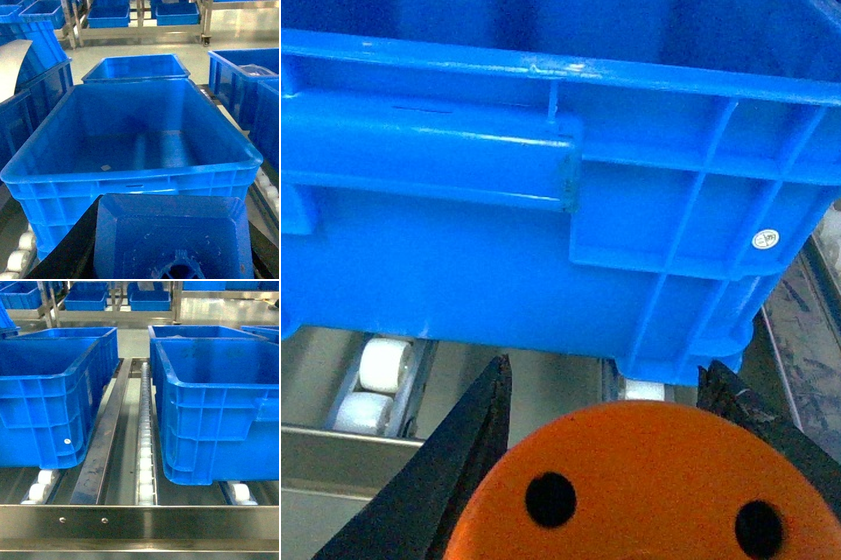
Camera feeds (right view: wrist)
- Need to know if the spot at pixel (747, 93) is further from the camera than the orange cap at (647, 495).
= Yep
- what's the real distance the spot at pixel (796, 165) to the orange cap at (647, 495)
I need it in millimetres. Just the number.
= 139
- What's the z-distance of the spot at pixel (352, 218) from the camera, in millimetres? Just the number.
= 179
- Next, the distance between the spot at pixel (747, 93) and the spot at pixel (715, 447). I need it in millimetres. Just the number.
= 111
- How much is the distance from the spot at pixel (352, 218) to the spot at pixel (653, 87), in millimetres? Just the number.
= 121
